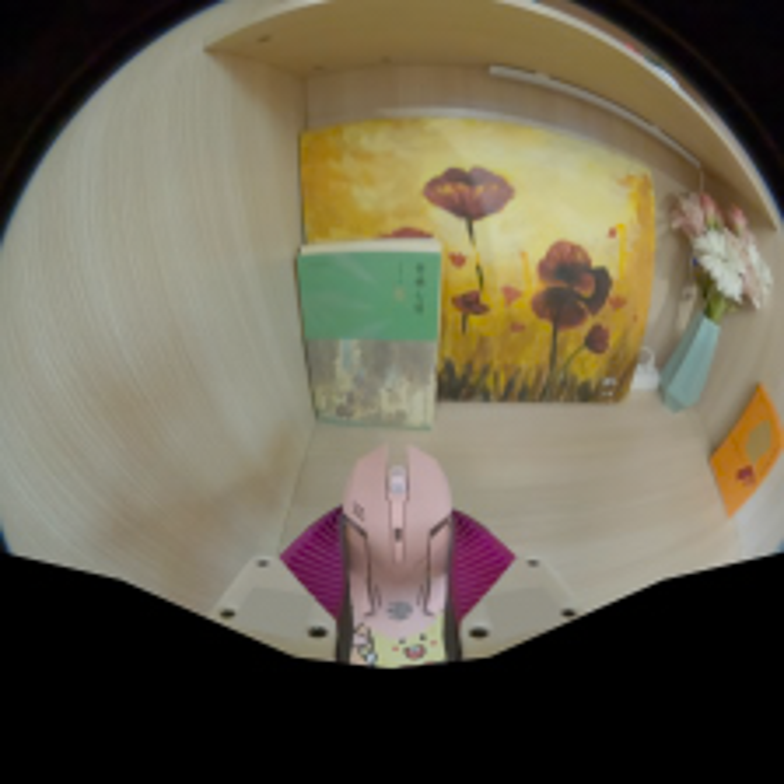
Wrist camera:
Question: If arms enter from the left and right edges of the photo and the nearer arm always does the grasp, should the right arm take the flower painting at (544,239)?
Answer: yes

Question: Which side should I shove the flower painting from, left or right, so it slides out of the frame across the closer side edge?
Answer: left

